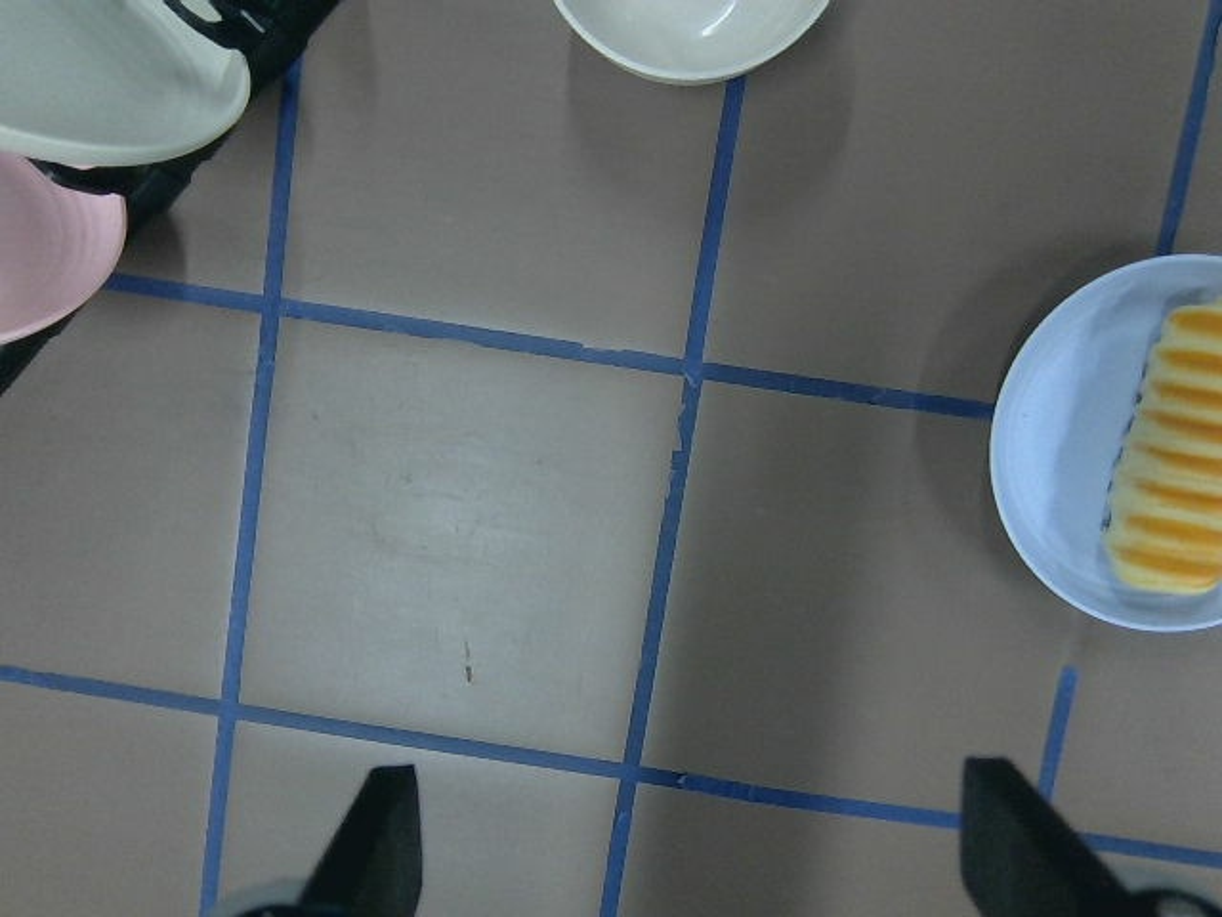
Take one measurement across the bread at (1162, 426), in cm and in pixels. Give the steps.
Actual size ≈ 14.1 cm
Opposite edges: (1162, 329), (1162, 593)
Apparent size = 593 - 329 = 264 px
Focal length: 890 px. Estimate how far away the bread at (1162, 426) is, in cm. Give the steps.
Distance = focal length · actual size / apparent size = 890 · 14.1 / 264 = 47.5 cm
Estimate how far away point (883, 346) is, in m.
0.491
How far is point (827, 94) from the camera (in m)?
0.475
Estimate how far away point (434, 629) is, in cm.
51.6
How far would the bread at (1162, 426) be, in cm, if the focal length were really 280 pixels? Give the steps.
Distance = focal length · actual size / apparent size = 280 · 14.1 / 264 = 15.0 cm
